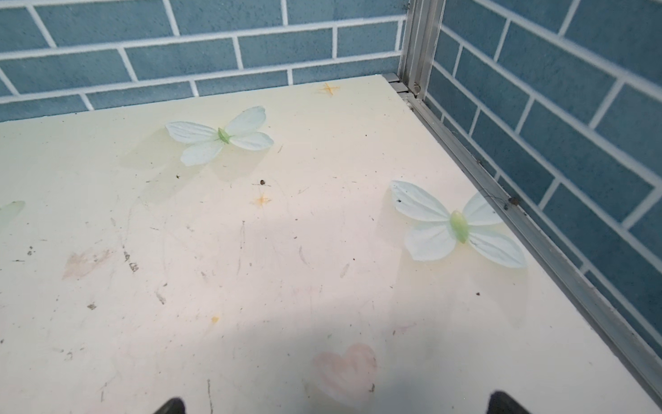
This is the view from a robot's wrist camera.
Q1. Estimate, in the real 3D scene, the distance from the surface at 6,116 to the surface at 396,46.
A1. I get 49.6 cm.

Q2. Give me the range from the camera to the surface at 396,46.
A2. 44.7 cm or so.

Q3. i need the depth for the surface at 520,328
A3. 18.3 cm, roughly.

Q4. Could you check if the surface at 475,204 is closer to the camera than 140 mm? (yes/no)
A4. No.

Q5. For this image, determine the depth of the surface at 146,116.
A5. It's about 35.4 cm away.

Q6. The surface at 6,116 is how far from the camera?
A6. The surface at 6,116 sits about 37.4 cm away.

